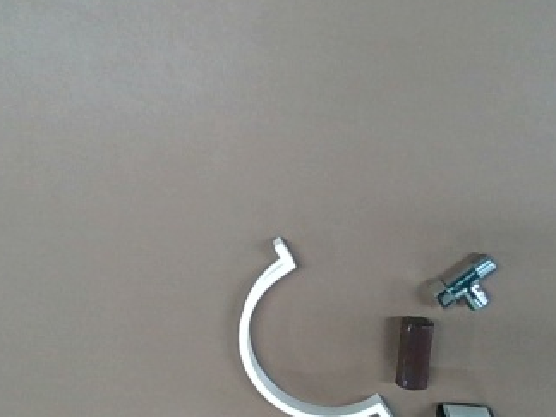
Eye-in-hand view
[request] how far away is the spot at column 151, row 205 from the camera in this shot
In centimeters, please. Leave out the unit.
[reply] 60.1
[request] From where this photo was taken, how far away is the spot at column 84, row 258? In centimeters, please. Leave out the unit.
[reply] 61.0
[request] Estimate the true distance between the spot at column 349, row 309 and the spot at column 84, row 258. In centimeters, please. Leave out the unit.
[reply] 24.9
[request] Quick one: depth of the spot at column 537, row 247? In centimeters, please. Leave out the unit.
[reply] 59.4
